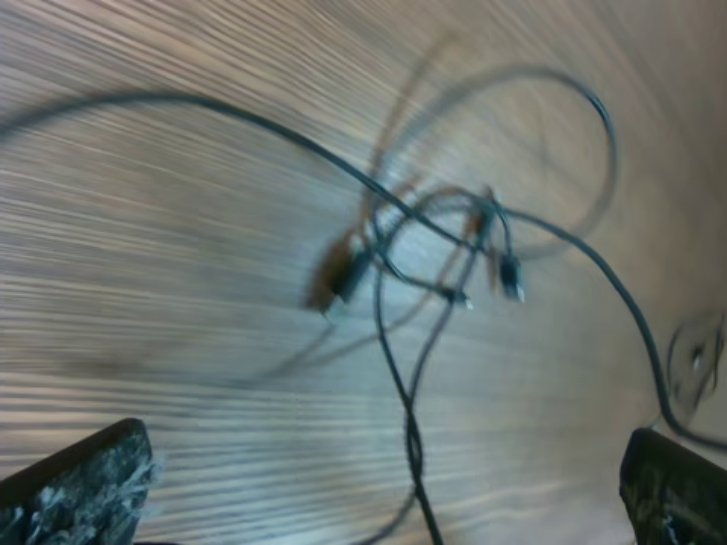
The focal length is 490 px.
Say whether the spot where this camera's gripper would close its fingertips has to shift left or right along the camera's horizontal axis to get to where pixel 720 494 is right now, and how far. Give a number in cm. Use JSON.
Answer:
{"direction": "right", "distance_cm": 4.5}

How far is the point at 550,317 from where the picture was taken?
0.400 metres

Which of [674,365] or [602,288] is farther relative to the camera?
[674,365]

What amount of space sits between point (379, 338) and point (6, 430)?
0.175 metres

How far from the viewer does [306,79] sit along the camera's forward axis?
213 mm

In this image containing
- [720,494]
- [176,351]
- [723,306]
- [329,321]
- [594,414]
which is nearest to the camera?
[720,494]

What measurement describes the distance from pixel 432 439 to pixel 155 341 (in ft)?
0.724

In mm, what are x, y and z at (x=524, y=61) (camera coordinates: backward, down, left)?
(-287, -126, -96)

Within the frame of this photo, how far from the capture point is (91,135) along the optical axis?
0.174 metres

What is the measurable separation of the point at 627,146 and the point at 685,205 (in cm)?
16.7

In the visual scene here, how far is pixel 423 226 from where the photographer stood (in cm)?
28.1

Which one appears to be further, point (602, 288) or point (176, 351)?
point (602, 288)

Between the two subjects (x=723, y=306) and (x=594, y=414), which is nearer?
(x=594, y=414)

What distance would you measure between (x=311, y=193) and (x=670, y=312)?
0.526 m

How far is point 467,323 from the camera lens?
13.19 inches

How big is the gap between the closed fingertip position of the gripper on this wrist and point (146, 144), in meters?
0.148

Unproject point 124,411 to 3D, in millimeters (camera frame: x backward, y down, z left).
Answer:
(-213, 59, 101)

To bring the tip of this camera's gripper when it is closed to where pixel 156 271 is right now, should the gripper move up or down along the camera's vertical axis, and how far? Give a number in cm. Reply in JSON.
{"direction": "up", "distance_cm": 3.4}

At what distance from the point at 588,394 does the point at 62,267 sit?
48.6cm

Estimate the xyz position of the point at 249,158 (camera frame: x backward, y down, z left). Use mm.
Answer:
(-209, -48, 48)

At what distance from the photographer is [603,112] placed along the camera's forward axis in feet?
1.156

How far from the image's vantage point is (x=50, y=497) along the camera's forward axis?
7.0 centimetres

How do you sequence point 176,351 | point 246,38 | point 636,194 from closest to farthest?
point 246,38, point 176,351, point 636,194

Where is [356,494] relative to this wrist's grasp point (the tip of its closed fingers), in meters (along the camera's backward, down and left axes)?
(-0.229, 0.112, 0.009)

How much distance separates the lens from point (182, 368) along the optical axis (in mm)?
223

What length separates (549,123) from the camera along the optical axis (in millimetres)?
318

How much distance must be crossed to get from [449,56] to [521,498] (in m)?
0.428
